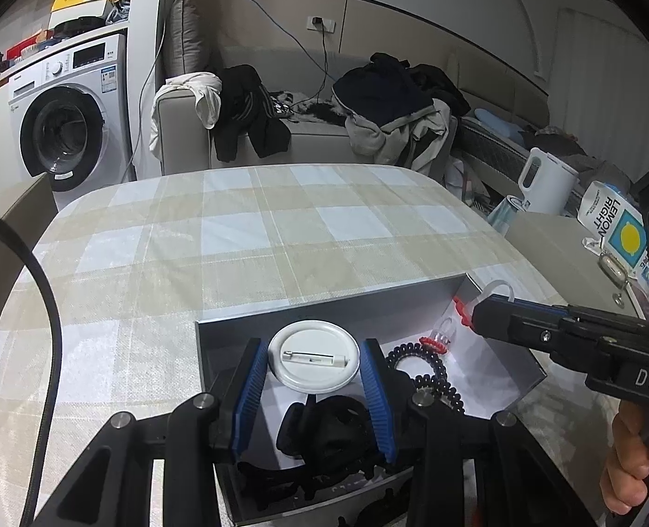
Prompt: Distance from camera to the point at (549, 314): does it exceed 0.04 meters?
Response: yep

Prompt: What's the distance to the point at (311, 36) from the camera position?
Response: 1.33 meters or so.

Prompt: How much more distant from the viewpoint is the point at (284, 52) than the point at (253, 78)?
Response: It's 0.19 meters deeper.

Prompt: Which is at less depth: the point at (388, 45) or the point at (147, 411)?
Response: It's the point at (147, 411).

